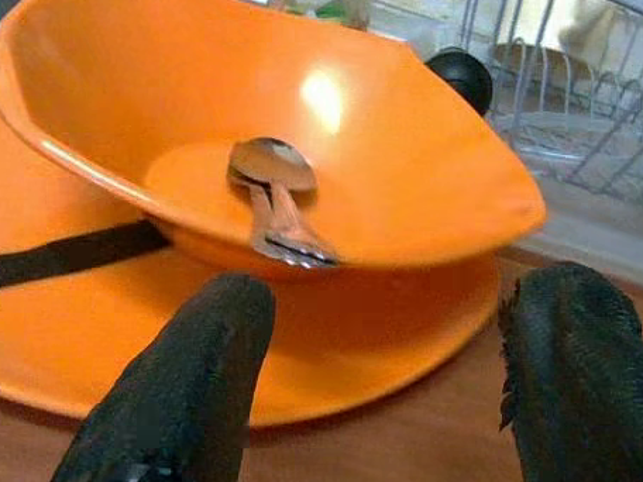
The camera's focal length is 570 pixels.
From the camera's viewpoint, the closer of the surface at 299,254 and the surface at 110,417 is the surface at 110,417.
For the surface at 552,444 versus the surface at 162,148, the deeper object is the surface at 162,148.
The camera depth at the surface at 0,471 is 14 cm.
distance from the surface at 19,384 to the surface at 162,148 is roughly 13 cm
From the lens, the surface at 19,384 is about 14 cm away.
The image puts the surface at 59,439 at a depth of 15 cm.
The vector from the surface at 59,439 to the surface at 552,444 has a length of 13 cm.
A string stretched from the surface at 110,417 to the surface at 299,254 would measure 7 cm.
